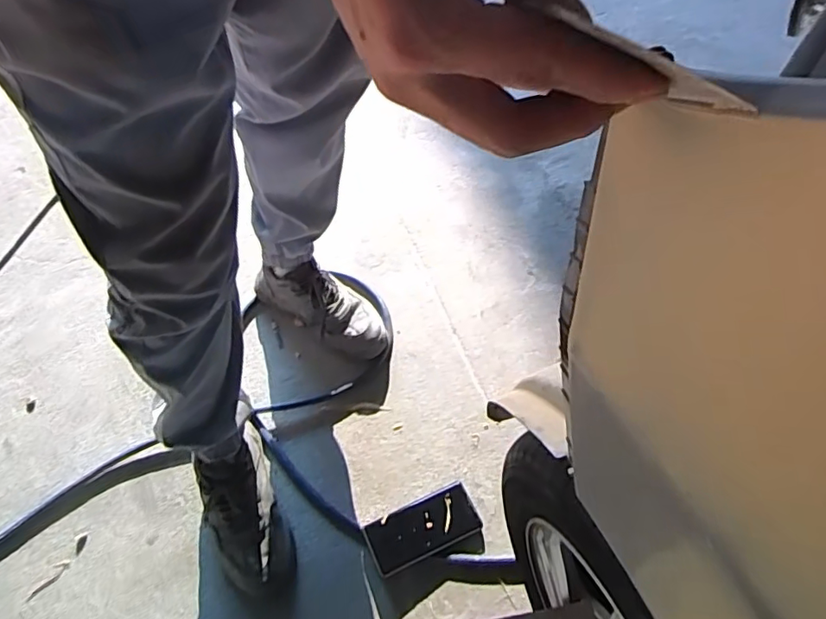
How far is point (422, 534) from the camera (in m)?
0.812
